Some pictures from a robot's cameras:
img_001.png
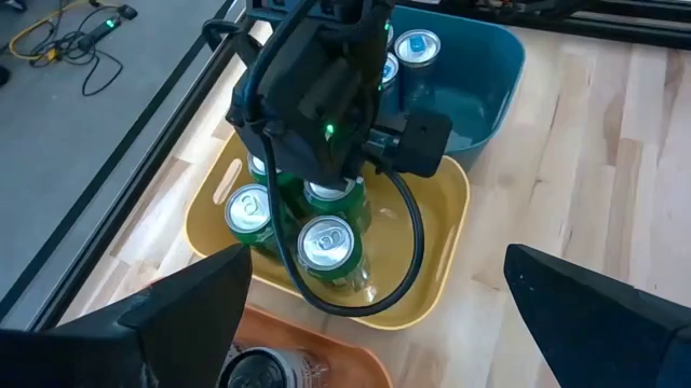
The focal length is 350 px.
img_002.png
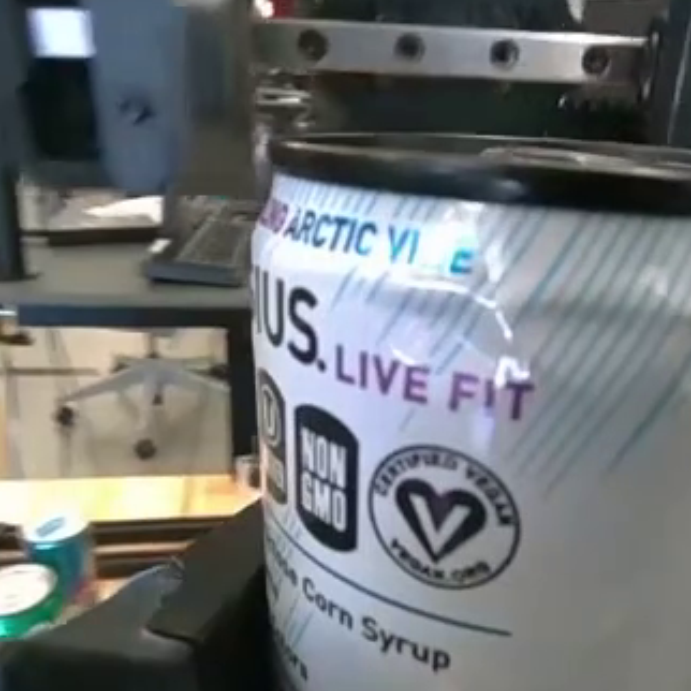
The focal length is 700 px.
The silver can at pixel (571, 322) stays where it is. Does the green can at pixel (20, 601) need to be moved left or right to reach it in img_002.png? Right.
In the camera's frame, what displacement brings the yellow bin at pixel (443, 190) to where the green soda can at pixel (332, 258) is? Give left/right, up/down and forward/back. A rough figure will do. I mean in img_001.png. Left: 12 centimeters, then down: 7 centimeters, then back: 7 centimeters.
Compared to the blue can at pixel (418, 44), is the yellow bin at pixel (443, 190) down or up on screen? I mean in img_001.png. Down.
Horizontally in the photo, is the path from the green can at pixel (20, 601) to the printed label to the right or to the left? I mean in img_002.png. Right.
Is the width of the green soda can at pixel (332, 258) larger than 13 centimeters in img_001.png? No.
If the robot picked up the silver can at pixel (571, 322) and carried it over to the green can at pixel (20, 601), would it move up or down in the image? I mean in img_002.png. Down.
